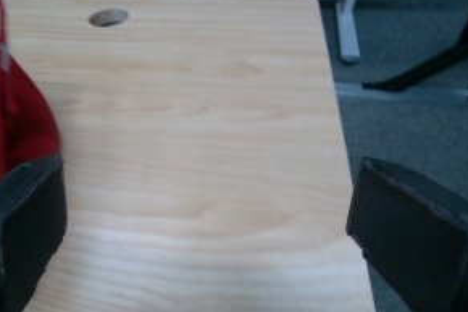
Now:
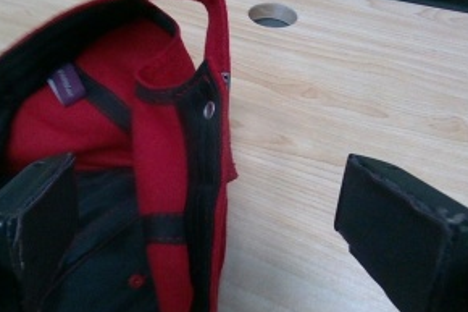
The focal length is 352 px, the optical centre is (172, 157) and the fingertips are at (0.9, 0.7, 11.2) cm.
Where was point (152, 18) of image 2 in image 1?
out of view
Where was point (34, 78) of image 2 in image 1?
out of view
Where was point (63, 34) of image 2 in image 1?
out of view
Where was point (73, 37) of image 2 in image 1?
out of view
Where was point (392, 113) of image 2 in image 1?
[195, 67]
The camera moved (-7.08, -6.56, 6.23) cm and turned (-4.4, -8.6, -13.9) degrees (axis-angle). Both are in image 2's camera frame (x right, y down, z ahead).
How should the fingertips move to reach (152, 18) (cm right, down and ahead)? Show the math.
In image 1: out of view, so can't triangulate
Depth by eye ≈ 20.1 cm
Right of the camera = (x - centre x) * depth / focal length = (152 - 172) * 20.1 / 352 = -1.1 cm
Down from the camera = (y - centre y) * depth / focal length = (18 - 157) * 20.1 / 352 = -7.9 cm
Offset = (right, down, depth) - fingertips = (-1.1, -7.9, 20.1) - (0.9, 0.7, 11.2) = (-2.0, -8.6, 8.9) cm
Between the fingers? no
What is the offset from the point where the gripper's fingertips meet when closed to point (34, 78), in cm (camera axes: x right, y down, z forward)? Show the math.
In image 1: out of view, so can't triangulate
Depth by eye ≈ 20.3 cm
Right of the camera = (x - centre x) * depth / focal length = (34 - 172) * 20.3 / 352 = -8.0 cm
Down from the camera = (y - centre y) * depth / focal length = (78 - 157) * 20.3 / 352 = -4.6 cm
Offset = (right, down, depth) - fingertips = (-8.0, -4.6, 20.3) - (0.9, 0.7, 11.2) = (-8.9, -5.3, 9.1) cm
Between the fingers? no
